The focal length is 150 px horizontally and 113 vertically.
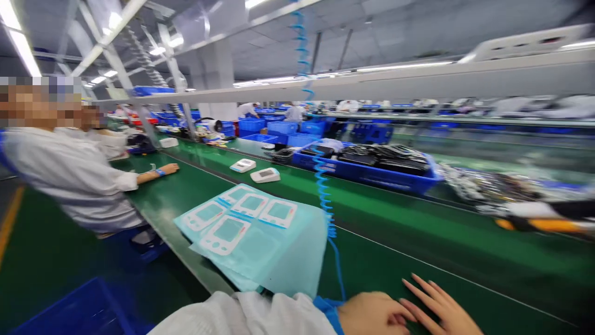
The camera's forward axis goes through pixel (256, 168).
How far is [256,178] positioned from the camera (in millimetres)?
722

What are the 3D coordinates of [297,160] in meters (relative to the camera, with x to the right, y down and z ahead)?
(0.237, -0.060, 0.861)

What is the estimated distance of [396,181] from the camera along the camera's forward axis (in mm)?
628

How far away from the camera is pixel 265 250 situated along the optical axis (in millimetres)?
340

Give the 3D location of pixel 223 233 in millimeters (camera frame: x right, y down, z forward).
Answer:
(-86, 225, 387)

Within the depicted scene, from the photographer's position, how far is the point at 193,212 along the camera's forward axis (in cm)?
47.7

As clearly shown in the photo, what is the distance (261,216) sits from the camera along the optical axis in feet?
1.432

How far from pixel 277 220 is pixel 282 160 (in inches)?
22.29

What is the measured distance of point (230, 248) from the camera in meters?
0.350

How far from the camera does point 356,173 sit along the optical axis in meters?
0.688

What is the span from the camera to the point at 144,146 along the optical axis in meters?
1.142

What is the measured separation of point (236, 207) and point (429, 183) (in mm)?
770

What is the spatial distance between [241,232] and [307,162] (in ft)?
2.026

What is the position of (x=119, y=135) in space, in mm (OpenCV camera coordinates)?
(-788, -252, 858)

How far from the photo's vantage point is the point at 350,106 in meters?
3.952

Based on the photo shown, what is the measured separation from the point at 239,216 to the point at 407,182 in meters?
0.705
